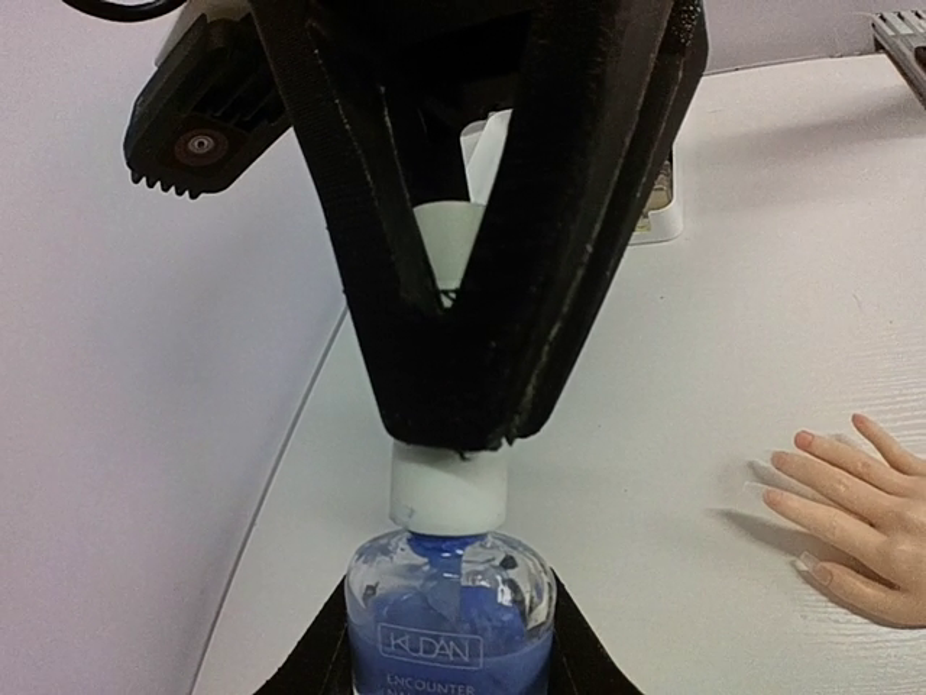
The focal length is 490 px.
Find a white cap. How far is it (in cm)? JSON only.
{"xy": [449, 493], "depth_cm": 6.1}
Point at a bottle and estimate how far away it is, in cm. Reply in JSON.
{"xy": [452, 600], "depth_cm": 5.9}
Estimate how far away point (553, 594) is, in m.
0.07
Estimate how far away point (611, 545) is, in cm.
29.4
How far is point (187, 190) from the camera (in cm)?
12.9
